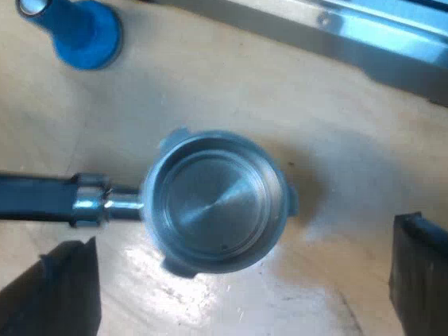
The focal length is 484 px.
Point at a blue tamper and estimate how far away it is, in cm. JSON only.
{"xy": [76, 27], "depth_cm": 31.4}
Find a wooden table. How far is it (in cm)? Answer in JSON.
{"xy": [206, 90], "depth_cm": 33.0}
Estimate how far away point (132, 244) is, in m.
0.330
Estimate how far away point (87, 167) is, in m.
0.344
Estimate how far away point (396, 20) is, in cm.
24.8
